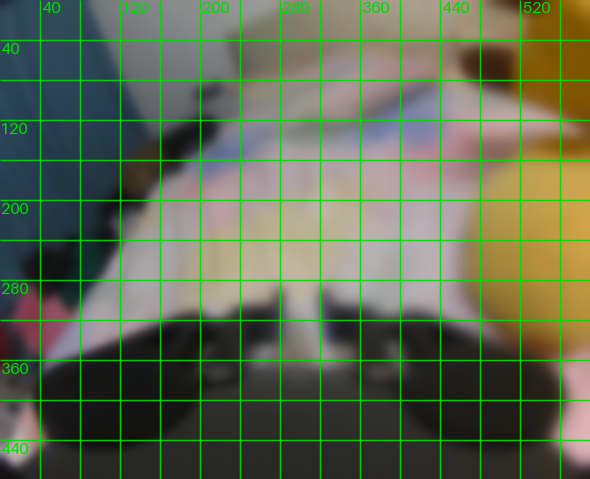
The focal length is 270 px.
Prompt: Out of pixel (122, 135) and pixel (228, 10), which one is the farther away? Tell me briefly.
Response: My answer is pixel (122, 135).

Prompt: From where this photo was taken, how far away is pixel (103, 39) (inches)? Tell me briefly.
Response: The depth is 42.4 inches.

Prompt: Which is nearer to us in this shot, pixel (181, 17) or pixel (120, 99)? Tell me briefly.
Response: The nearer one is pixel (181, 17).

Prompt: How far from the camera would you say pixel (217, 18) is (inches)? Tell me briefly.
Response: Depth: 40.7 inches.

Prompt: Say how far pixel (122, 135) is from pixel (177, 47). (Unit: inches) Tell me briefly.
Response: My estimate is 24.1 inches.

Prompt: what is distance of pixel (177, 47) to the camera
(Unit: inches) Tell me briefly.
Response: I'd estimate 45.7 inches.

